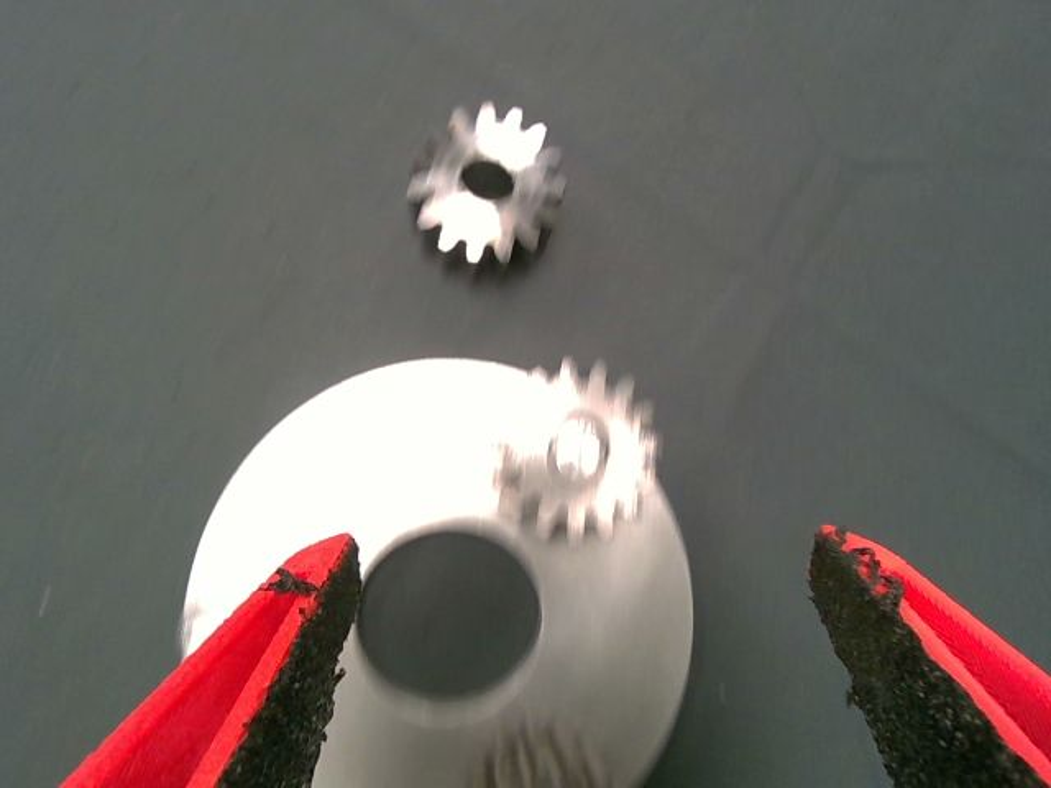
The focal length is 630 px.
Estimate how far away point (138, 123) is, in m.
0.18
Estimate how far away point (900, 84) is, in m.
0.22
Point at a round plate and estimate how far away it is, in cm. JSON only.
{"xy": [388, 458], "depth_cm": 17.1}
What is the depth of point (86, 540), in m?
0.17
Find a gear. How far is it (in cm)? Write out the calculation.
Pixel: (490, 187)
Endpoints: (450, 250), (529, 127)
Span in the image = √((529 - 450)² + (250 - 127)²) = 146 px
Physical span ≈ 4.3 cm
Distance from the camera = focal length · physical span / span in the image = 630 · 4.3 / 146 = 18.6 cm
